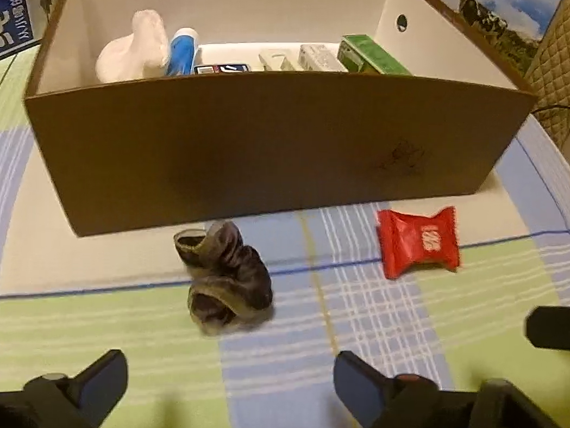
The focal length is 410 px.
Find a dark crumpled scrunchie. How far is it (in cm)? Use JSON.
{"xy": [226, 278], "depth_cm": 22.2}
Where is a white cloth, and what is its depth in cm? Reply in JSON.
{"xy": [133, 47], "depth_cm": 29.5}
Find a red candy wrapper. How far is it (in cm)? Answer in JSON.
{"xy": [417, 242], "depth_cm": 26.1}
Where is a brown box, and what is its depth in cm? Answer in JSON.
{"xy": [274, 153], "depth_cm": 23.4}
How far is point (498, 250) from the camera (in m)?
0.287
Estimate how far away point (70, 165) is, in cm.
21.0
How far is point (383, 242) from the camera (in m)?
0.272
